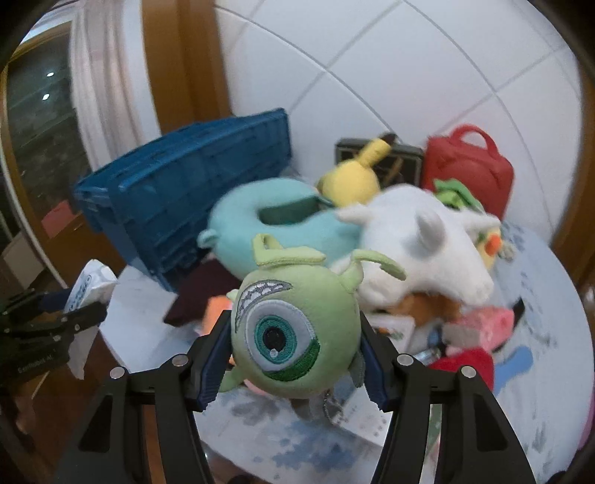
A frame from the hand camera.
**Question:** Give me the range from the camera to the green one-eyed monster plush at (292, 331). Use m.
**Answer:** 0.083m.

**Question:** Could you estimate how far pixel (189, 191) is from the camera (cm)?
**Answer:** 38.9cm.

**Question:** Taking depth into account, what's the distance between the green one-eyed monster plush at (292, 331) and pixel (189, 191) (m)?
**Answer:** 0.391m.

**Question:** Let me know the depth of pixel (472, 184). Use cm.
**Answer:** 46.3cm.

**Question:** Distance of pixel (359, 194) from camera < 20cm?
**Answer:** No.

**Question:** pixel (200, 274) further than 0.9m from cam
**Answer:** No.

